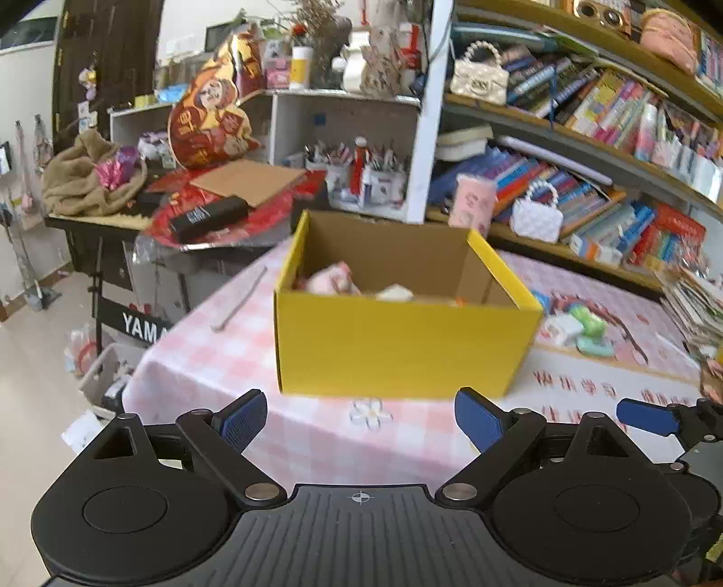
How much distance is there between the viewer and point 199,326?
38.9 centimetres

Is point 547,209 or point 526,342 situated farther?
point 547,209

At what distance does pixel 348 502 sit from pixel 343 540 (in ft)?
0.033

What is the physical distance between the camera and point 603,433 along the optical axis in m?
0.076

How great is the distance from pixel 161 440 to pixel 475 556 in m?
0.085

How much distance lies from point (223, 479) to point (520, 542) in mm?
60

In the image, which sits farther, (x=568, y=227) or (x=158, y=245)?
(x=568, y=227)

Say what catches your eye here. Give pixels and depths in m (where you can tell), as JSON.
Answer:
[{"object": "pink checked table", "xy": [217, 357], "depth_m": 0.349}, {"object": "white block", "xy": [395, 292]}, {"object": "pink plush toy", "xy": [327, 280], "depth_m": 0.327}]

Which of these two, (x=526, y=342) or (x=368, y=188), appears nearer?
(x=526, y=342)

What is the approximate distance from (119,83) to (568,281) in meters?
1.990

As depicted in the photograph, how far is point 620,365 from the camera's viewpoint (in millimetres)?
411

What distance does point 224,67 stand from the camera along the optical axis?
0.659m

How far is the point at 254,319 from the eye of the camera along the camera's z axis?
0.414 metres

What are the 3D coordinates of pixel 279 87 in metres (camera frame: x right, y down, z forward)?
(-0.226, -0.607, 0.746)

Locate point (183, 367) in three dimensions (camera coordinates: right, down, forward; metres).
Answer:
(-0.195, 0.060, 0.327)

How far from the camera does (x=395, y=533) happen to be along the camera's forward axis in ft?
0.160

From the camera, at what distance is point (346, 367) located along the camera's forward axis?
0.300 metres

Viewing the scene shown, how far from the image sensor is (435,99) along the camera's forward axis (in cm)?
60.6
